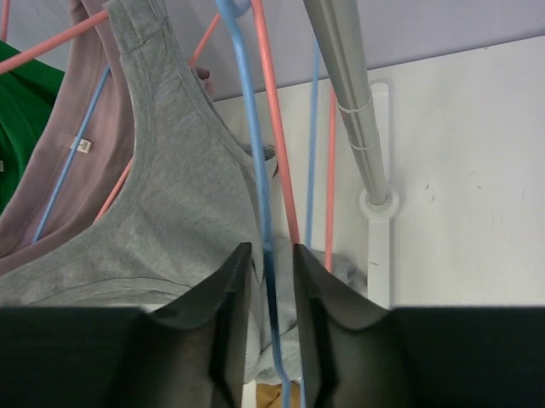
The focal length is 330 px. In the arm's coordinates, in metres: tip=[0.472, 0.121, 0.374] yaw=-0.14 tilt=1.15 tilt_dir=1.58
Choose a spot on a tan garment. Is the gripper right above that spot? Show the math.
Tan garment: pixel (267, 394)
Going straight down, the gripper lands at: (350, 281)
Offset right in the image ~ -0.123 m
Offset up in the image ~ -0.157 m
Image right, in the arm's axes = (cos(yaw), sin(yaw)) = (cos(-0.14), sin(-0.14)) = (0.990, -0.140)
Image up, in the arm's axes = (-sin(yaw), cos(yaw)) = (0.140, 0.990)
Move = offset right * image right + offset up * image up = -0.123 * (0.990, -0.140) + (-0.157) * (0.140, 0.990) = (-0.144, -0.138) m
New position = tip + move = (0.472, 0.121) + (-0.144, -0.138) = (0.328, -0.017) m
Length of the move = sqrt((-0.144)**2 + (-0.138)**2) = 0.199 m
Lined up (within 0.02 m)? 0.199 >= 0.02, so no
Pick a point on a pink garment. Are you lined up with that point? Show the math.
Pink garment: pixel (95, 170)
Going straight down, the gripper lands at: (350, 281)
Offset right in the image ~ -0.203 m
Offset up in the image ~ 0.095 m
Image right, in the arm's axes = (cos(yaw), sin(yaw)) = (cos(-0.14), sin(-0.14)) = (0.990, -0.140)
Image up, in the arm's axes = (-sin(yaw), cos(yaw)) = (0.140, 0.990)
Move = offset right * image right + offset up * image up = -0.203 * (0.990, -0.140) + 0.095 * (0.140, 0.990) = (-0.188, 0.122) m
New position = tip + move = (0.472, 0.121) + (-0.188, 0.122) = (0.284, 0.243) m
Length of the move = sqrt((-0.188)**2 + 0.122**2) = 0.224 m
Lined up (within 0.02 m)? 0.224 >= 0.02, so no
